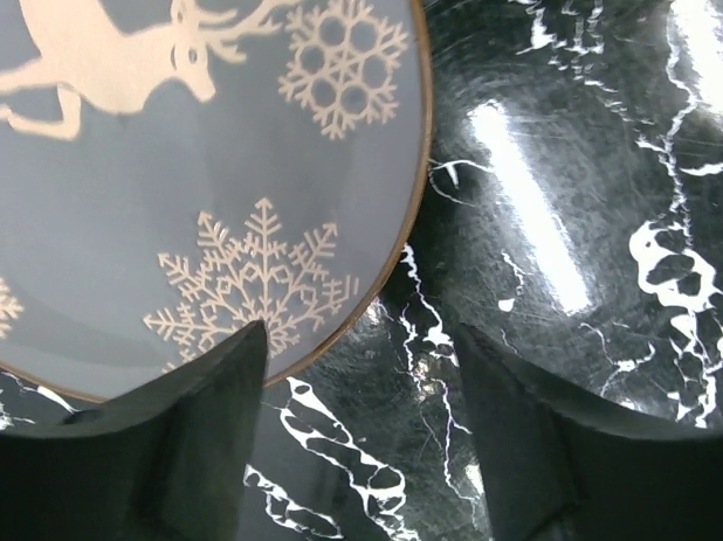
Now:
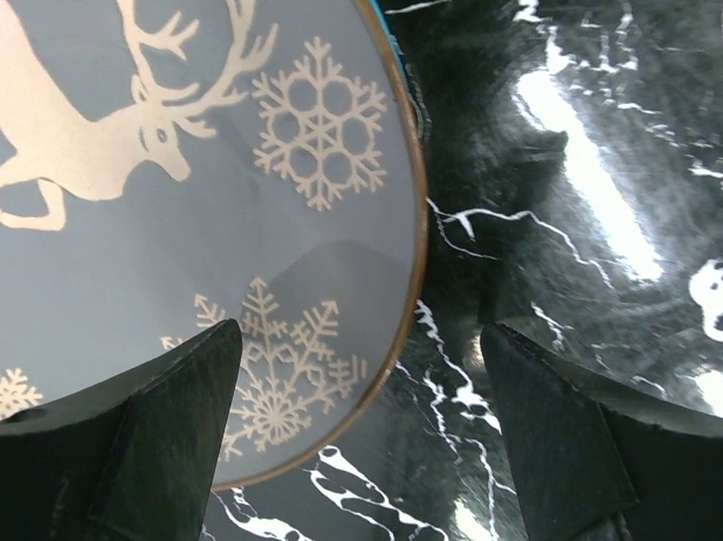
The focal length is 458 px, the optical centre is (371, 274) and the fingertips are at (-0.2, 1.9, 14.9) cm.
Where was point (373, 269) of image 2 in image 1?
[375, 195]
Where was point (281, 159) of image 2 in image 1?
[303, 88]
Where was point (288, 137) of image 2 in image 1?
[313, 68]
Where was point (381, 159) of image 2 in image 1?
[396, 93]
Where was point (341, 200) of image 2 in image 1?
[353, 129]
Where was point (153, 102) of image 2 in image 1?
[190, 23]
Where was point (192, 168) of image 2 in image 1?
[217, 90]
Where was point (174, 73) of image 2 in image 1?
out of view
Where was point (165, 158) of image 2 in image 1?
[192, 77]
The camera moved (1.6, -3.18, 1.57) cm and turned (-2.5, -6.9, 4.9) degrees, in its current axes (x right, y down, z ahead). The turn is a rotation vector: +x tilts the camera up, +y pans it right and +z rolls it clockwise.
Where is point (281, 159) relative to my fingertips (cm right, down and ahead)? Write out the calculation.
In image 1: (303, 88)
Lens distortion: small
Corrected for the turn = (303, 88) rotated by (2.5, 6.9, -4.9) degrees = (341, 71)
Disparity in y = 71 - 159 = -88 px
Pixels from centre = 71 - 274 = -203 px
Depth = (focal length * move down - pixels from centre * move ahead) / disparity = (458 * (-3.18) - (-203) * 1.57) / (-88) = (-1456.44 - (-318.71)) / (-88) = -1137.73 / (-88) = 12.9 cm
Right of the camera = (x - centre x) * depth / focal length = (281 - 371) * 12.9 / 458 = -2.5 cm
Down from the camera = (y - centre y) * depth / focal length = (159 - 274) * 12.9 / 458 = -3.2 cm
From the fingertips = (right, down, depth) - fingertips = (-2.5, -3.2, 12.9) - (-0.2, 1.9, 14.9) = (-2.3, -5.1, -2.0) cm
Is that point where the fingertips would close? no
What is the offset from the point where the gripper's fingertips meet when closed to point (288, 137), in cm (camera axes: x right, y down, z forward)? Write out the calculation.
In image 1: (313, 68)
Lens distortion: small
Corrected for the turn = (313, 68) rotated by (2.5, 6.9, -4.9) degrees = (349, 49)
Disparity in y = 49 - 137 = -88 px
Pixels from centre = 49 - 274 = -225 px
Depth = (focal length * move down - pixels from centre * move ahead) / disparity = (458 * (-3.18) - (-225) * 1.57) / (-88) = (-1456.44 - (-353.25)) / (-88) = -1103.19 / (-88) = 12.5 cm
Right of the camera = (x - centre x) * depth / focal length = (288 - 371) * 12.5 / 458 = -2.3 cm
Down from the camera = (y - centre y) * depth / focal length = (137 - 274) * 12.5 / 458 = -3.7 cm
From the fingertips = (right, down, depth) - fingertips = (-2.3, -3.7, 12.5) - (-0.2, 1.9, 14.9) = (-2.1, -5.6, -2.4) cm
Is that point where the fingertips would close? no
